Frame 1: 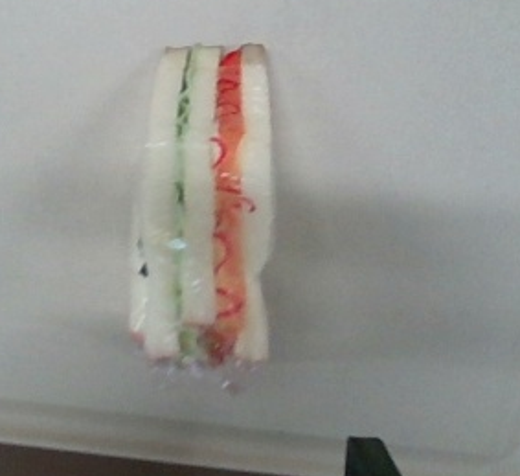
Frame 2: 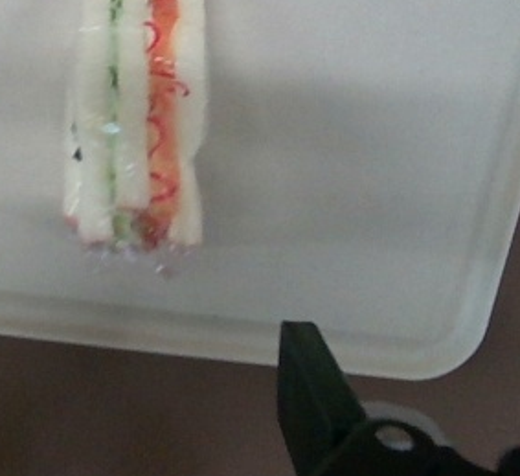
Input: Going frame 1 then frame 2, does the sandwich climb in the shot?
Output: yes
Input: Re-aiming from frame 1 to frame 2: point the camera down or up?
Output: down
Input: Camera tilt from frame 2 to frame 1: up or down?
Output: up
